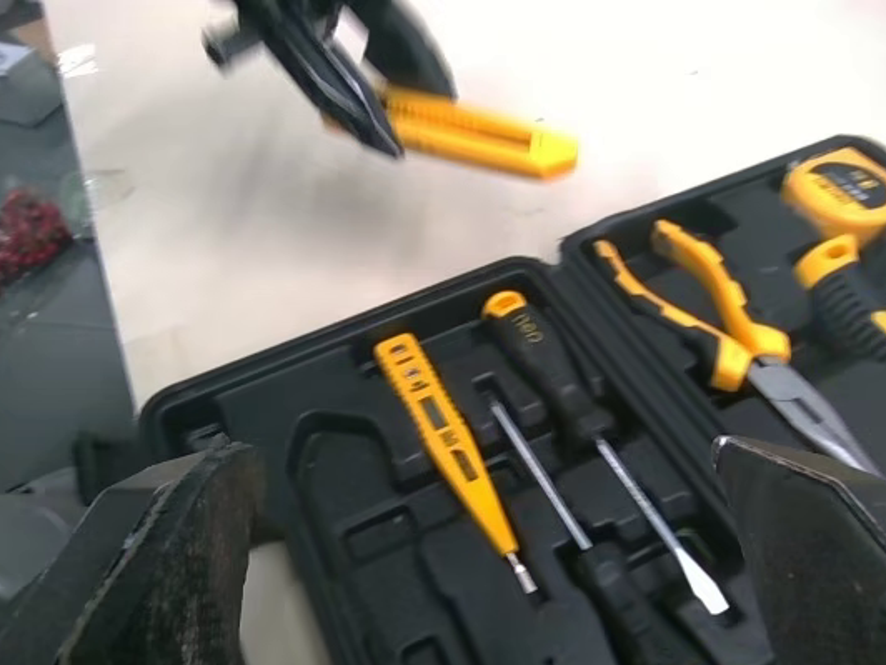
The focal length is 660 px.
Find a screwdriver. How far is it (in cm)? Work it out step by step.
Position in the image: (523, 332)
Opposite edges: (496, 293), (719, 613)
Size in the image = sqrt((719 - 496)^2 + (613 - 293)^2) = 390 px
Physical size: about 15.8 cm
Depth = focal length * physical size / size in the image = 660 * 15.8 / 390 = 26.7 cm
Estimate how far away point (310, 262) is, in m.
0.352
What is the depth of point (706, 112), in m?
0.409
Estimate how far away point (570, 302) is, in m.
0.290
